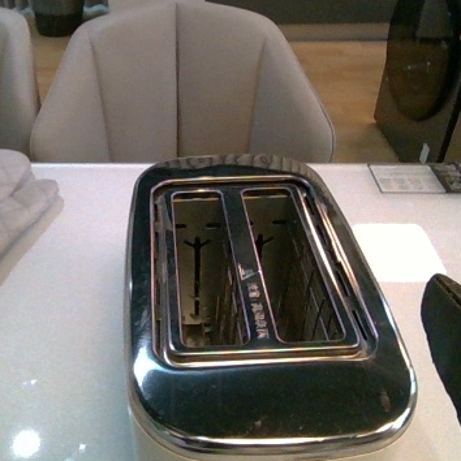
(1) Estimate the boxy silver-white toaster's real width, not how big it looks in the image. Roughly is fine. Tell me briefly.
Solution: It measures about 0.15 metres.
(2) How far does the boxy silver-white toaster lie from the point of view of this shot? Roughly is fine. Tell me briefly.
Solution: Close to 0.26 metres.
